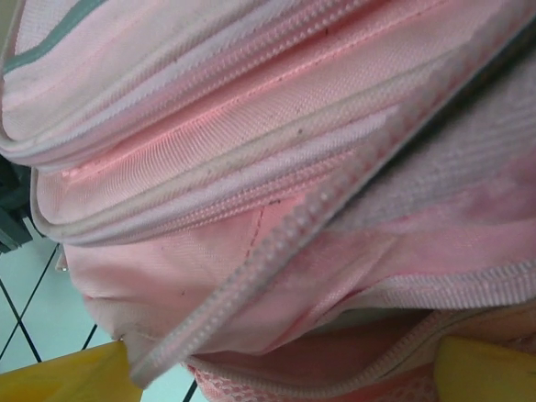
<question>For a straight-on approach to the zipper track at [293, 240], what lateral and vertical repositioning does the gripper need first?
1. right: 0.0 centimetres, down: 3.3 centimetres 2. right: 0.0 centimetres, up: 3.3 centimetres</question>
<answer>2</answer>
